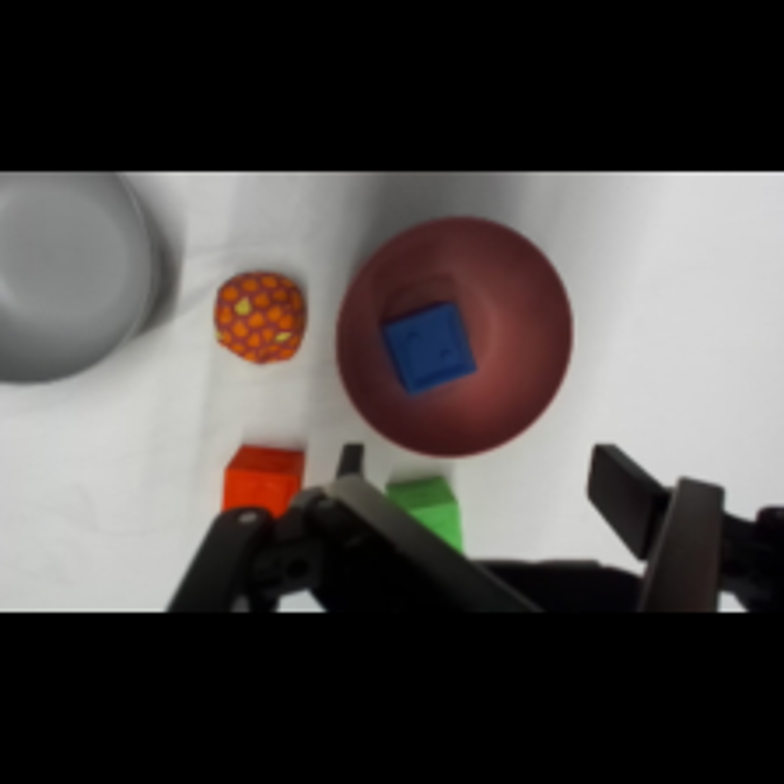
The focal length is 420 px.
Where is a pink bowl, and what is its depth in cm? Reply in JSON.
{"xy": [512, 302], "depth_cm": 34.4}
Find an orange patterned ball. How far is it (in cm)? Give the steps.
Pixel: (260, 316)
Edges: (259, 274), (259, 362)
Apparent size = 362 - 274 = 88 px
Real size ≈ 6.2 cm
Depth = focal length × real size / apparent size = 420 × 6.2 / 88 = 29.6 cm
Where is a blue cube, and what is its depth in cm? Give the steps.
Pixel: (428, 348)
Edges: (416, 313), (442, 382)
Apparent size = √((442 - 416)² + (382 - 313)²) = 74 px
Real size ≈ 5.8 cm
Depth = focal length × real size / apparent size = 420 × 5.8 / 74 = 32.9 cm
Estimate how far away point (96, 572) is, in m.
0.378
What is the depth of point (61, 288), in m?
0.322
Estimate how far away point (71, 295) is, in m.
0.324
